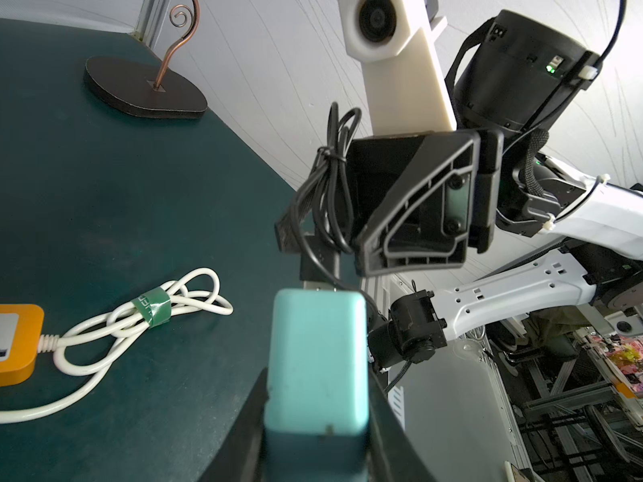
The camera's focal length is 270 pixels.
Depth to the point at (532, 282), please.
It's about 40.3 centimeters away.

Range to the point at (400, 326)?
Somewhere near 45.1 centimeters.

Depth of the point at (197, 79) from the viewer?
It's 63.6 centimeters away.

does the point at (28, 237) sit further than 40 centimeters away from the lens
No

